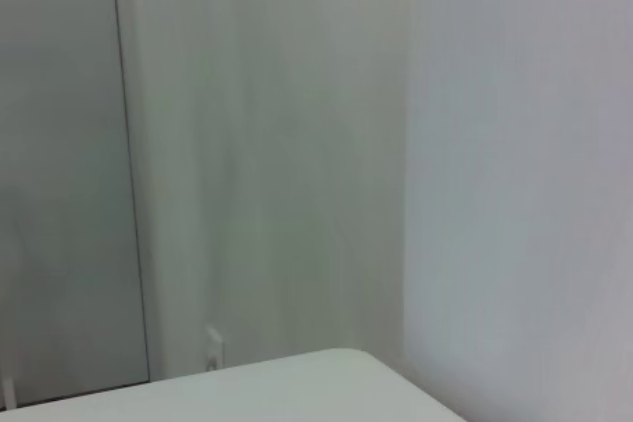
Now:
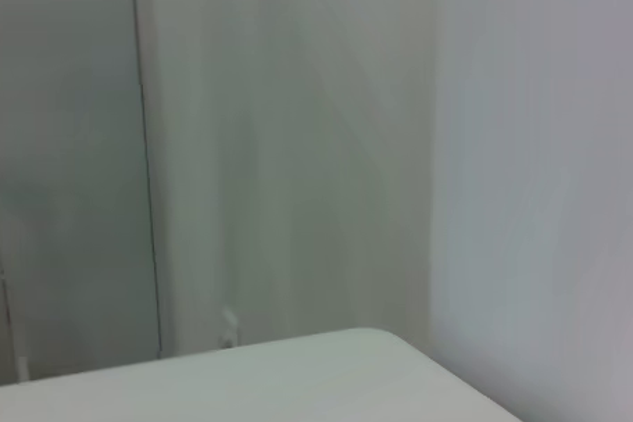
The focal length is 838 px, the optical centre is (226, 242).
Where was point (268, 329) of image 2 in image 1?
[250, 347]
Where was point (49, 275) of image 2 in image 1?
[34, 295]
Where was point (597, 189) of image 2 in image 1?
[557, 206]
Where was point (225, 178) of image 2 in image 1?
[206, 196]
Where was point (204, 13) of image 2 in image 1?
[182, 33]
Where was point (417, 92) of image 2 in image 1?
[385, 111]
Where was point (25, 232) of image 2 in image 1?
[10, 253]
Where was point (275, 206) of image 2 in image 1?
[254, 224]
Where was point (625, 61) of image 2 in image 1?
[579, 80]
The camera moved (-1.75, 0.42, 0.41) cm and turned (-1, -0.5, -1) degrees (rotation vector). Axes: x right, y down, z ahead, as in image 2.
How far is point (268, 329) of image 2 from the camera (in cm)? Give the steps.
Same point in image 1: (250, 347)
Lens distortion: small
Corrected for the turn = (250, 347) rotated by (1, 0.5, 1) degrees = (256, 333)
Disparity in x = 256 - 268 = -12 px
Pixels from centre = 256 - 226 = 30 px
Depth = (focal length * move right - pixels from centre * move ahead) / disparity = (838 * (-1.75) - 30 * 0.41) / (-12) = (-1466.5 - 12.3) / (-12) = -1478.8 / (-12) = 123.2 cm
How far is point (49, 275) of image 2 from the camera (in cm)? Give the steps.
Same point in image 1: (34, 295)
Lens distortion: small
Corrected for the turn = (34, 295) rotated by (1, 0.5, 1) degrees = (41, 277)
Disparity in x = 41 - 49 = -8 px, too small to triangulate
Depth by eye ≈ 192.4 cm
